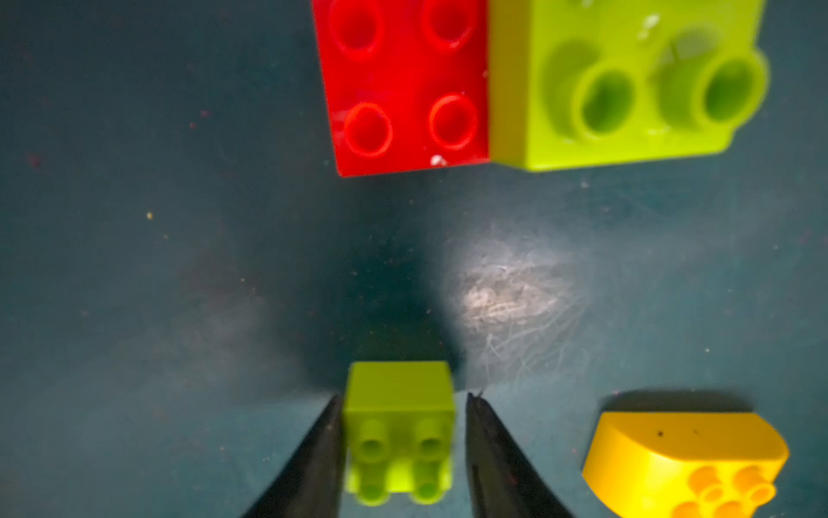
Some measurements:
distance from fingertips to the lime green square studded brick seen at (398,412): 0.024 m
